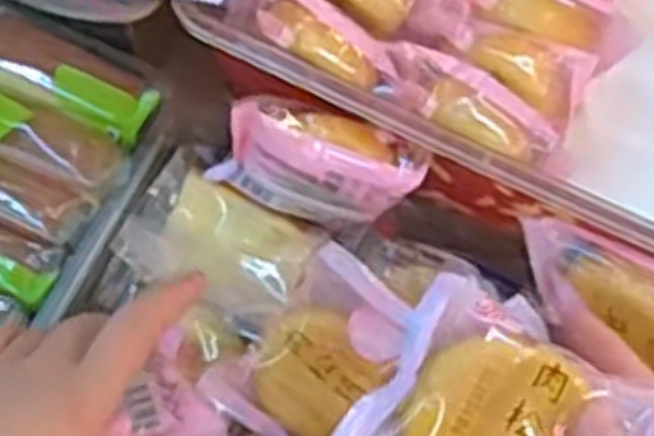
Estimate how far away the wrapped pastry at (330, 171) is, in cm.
47.8
